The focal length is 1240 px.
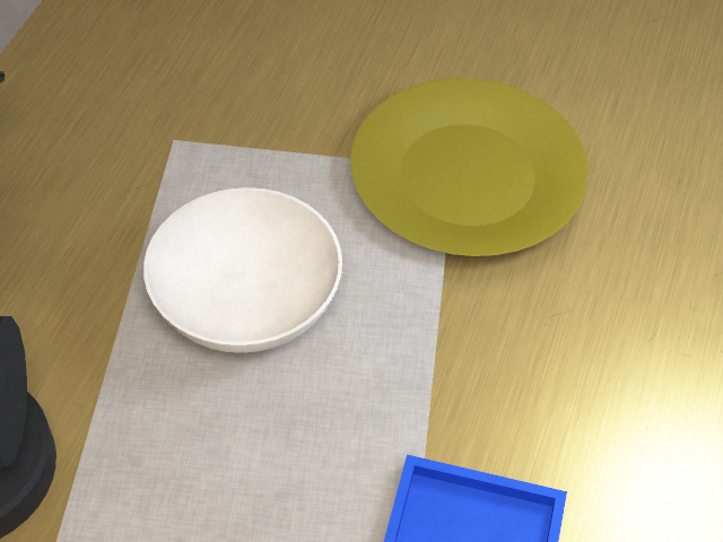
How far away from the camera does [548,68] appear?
1.22m

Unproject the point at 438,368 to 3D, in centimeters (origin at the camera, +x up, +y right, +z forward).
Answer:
(-7.9, 6.3, 100.4)

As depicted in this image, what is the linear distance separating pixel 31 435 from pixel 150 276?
157 mm

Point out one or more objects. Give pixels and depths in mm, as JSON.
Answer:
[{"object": "plate", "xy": [469, 166], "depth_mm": 1129}, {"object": "bowl", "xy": [243, 269], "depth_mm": 1054}]

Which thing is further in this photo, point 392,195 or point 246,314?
point 392,195

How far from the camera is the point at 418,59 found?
1.22 m

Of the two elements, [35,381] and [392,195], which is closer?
[35,381]

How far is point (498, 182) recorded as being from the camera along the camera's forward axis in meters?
1.12

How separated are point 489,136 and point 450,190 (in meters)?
0.08

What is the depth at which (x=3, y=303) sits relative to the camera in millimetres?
1036

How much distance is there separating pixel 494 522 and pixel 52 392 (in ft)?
1.18

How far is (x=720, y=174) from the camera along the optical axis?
1135mm

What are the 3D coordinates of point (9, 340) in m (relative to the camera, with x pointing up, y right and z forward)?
(-0.048, -0.241, 0.857)

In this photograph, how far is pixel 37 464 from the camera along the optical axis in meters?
0.91

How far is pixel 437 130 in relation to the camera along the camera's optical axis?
1.16 metres

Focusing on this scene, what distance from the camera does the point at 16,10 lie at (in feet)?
7.19

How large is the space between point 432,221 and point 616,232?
0.16m
